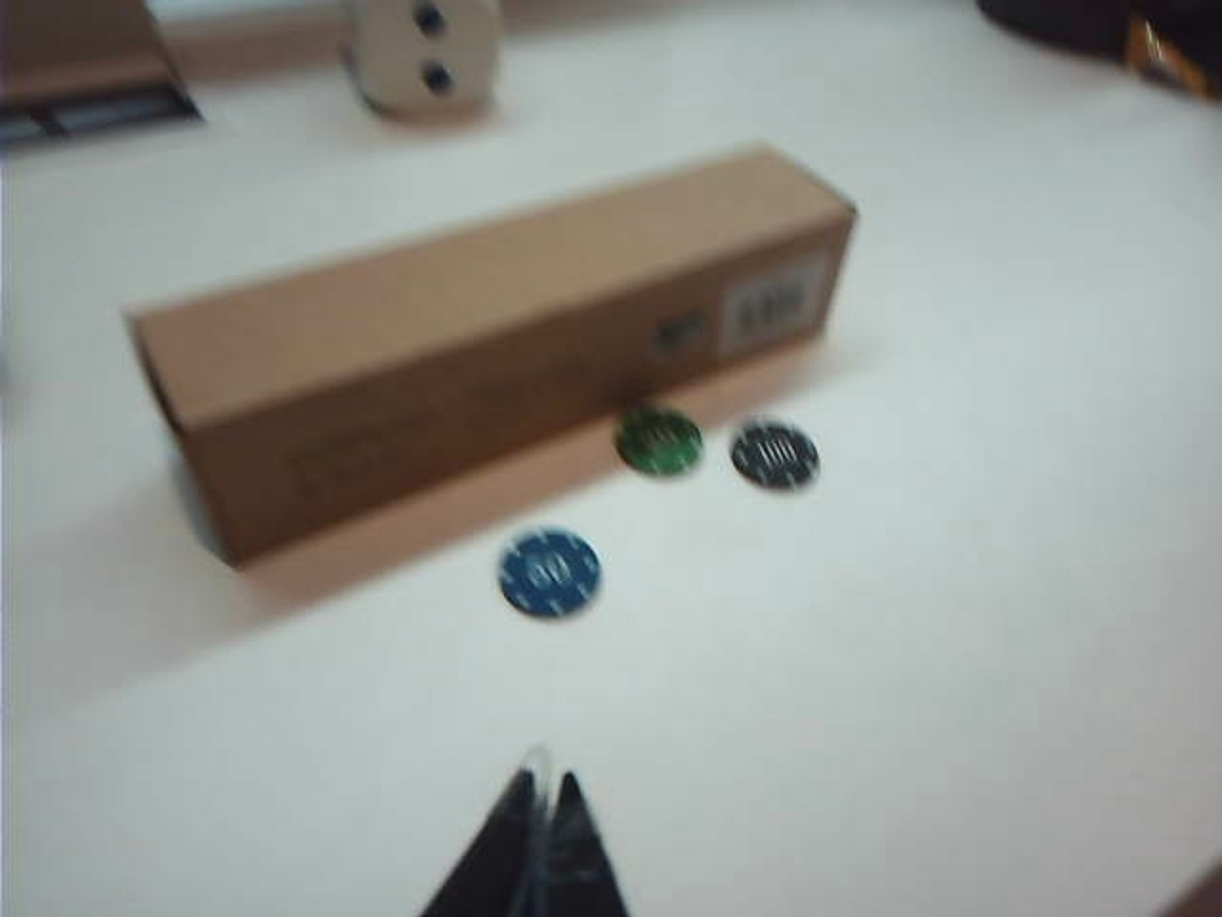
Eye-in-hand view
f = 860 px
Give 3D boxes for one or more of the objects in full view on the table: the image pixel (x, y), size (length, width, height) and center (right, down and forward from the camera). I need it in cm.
- brown box: [300, 404], [28.0, 6.5, 6.9], [-2.9, -5.1, 36.1] cm

